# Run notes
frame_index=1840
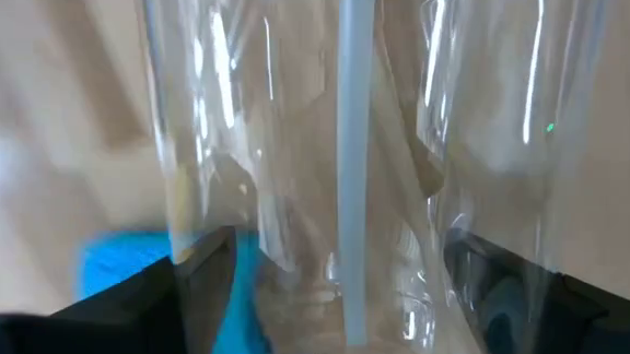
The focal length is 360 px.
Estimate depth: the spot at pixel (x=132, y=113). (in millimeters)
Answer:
135
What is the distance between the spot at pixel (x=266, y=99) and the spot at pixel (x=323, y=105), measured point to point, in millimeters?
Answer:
20
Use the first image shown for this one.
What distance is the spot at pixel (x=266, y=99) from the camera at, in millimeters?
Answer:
122
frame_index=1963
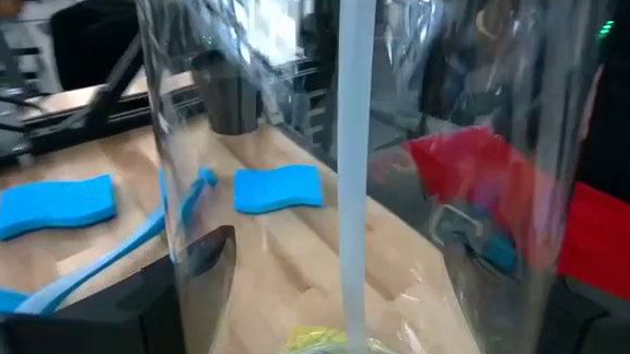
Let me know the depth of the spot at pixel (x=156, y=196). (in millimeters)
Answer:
410
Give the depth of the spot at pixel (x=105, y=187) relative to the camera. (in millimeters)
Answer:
389
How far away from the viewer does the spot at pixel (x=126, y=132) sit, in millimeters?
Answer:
515
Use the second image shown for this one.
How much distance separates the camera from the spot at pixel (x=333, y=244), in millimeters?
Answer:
370
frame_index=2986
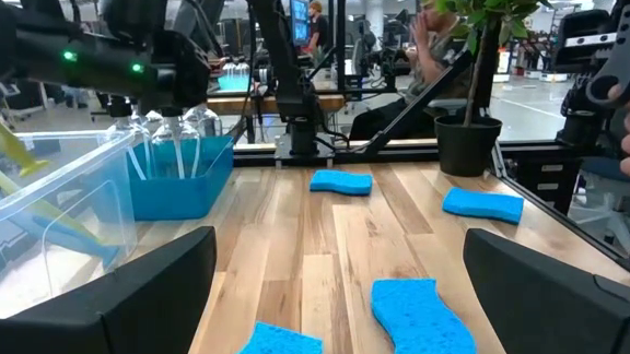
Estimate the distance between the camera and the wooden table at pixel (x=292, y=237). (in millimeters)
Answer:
485
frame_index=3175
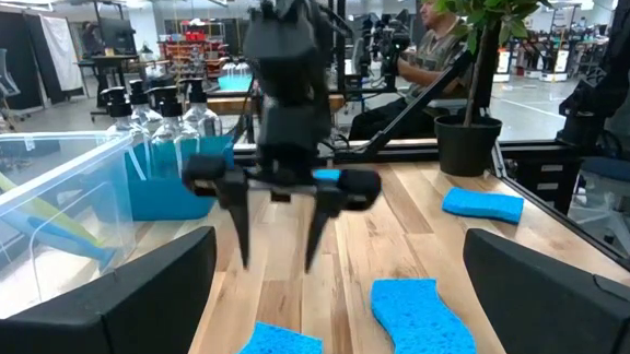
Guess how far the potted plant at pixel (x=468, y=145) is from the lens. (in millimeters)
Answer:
665
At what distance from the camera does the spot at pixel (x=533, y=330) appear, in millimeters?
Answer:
77
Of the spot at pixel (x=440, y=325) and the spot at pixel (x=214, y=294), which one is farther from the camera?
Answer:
spot at pixel (x=214, y=294)
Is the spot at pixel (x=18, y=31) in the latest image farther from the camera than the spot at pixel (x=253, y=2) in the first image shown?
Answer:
yes
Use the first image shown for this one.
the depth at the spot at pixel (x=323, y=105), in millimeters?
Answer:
121
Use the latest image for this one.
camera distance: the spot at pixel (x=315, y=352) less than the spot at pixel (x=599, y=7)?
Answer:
yes
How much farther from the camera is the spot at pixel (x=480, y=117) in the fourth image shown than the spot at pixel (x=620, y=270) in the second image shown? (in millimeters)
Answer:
349
